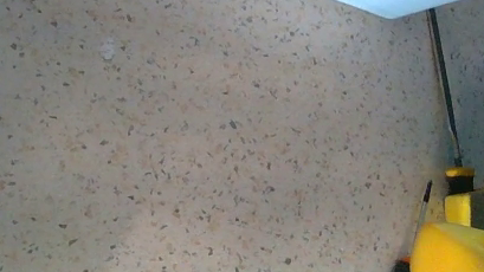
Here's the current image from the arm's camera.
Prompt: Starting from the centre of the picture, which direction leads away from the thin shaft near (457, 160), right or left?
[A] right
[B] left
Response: [B] left

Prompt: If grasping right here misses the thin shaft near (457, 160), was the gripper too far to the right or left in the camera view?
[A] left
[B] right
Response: [A] left

